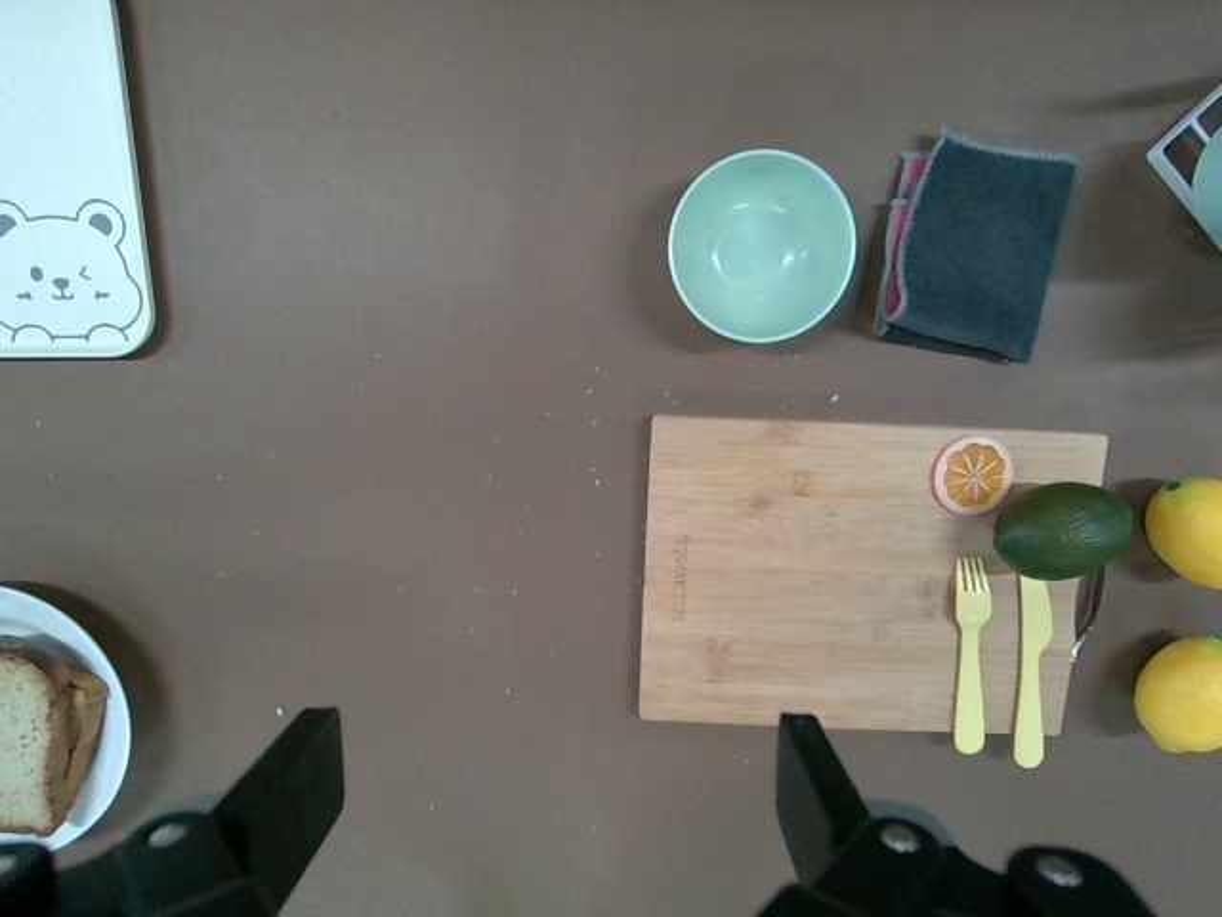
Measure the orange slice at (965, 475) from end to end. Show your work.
Real span ≈ 5.7 cm
Edges: (932, 475), (1012, 475)
Span in the image = 1012 - 932 = 80 px
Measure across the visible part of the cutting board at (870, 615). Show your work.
Real span ≈ 23.7 cm
Edges: (865, 729), (879, 424)
Span in the image = √((879 - 865)² + (729 - 424)²) = 305 px
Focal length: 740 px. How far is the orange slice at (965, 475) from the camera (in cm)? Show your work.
Depth = focal length · real span / span in the image = 740 · 5.7 / 80 = 52.7 cm
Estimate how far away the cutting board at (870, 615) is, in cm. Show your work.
Depth = focal length · real span / span in the image = 740 · 23.7 / 305 = 57.5 cm
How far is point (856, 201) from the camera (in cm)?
51.0
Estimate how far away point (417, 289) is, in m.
0.531
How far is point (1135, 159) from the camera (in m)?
0.500
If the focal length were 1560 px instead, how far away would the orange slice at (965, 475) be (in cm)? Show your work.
Depth = focal length · real span / span in the image = 1560 · 5.7 / 80 = 111.2 cm
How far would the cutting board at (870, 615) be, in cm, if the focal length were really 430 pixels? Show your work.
Depth = focal length · real span / span in the image = 430 · 23.7 / 305 = 33.4 cm
